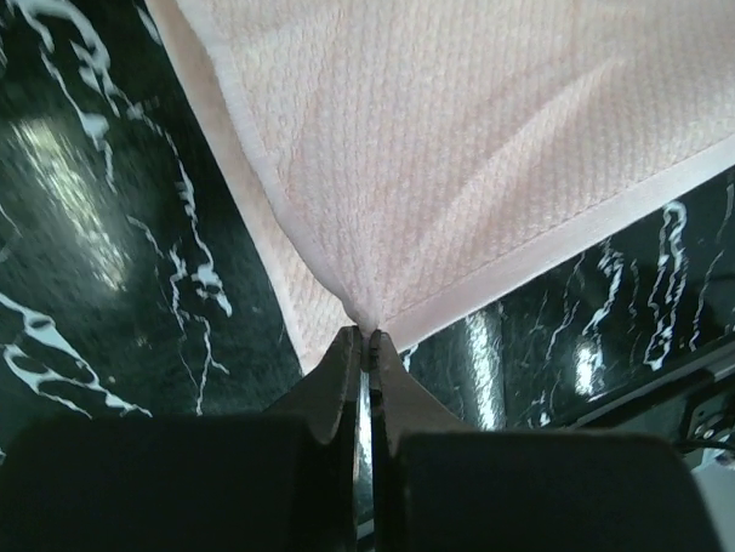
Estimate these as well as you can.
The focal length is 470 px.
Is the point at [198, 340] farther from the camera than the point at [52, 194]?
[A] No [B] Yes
B
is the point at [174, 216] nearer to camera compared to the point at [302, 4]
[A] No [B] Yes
A
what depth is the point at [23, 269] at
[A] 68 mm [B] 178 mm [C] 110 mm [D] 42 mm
B
